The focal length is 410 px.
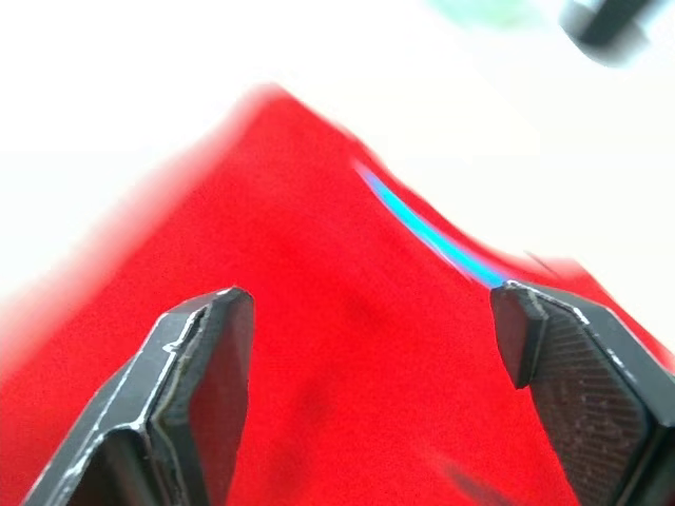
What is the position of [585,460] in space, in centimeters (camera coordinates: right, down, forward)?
(4.1, 3.5, 6.8)

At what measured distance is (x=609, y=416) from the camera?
62 millimetres

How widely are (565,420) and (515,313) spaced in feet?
0.069

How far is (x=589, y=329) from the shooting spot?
0.222ft

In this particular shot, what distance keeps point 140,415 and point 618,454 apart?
6.9cm

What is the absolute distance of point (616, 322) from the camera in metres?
0.070

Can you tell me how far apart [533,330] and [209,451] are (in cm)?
6.1

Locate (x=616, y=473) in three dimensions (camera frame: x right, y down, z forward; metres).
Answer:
(0.042, 0.033, 0.061)

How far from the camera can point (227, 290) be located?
0.086 m

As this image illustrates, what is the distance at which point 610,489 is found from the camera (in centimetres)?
6.3

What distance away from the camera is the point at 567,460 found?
73mm

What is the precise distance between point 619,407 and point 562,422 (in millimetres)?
17

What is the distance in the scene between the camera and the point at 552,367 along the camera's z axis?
7.7cm

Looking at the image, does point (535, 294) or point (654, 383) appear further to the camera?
point (535, 294)

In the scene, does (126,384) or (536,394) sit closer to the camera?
(126,384)

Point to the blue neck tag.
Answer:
[422,227]

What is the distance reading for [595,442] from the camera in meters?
0.065
